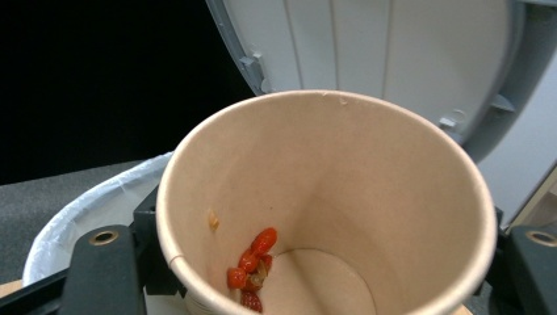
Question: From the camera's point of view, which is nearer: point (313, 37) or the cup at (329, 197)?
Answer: The cup at (329, 197).

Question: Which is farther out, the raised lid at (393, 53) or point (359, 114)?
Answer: The raised lid at (393, 53).

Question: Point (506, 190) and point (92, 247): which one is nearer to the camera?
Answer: Point (92, 247).

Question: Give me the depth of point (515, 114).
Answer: 118 millimetres.

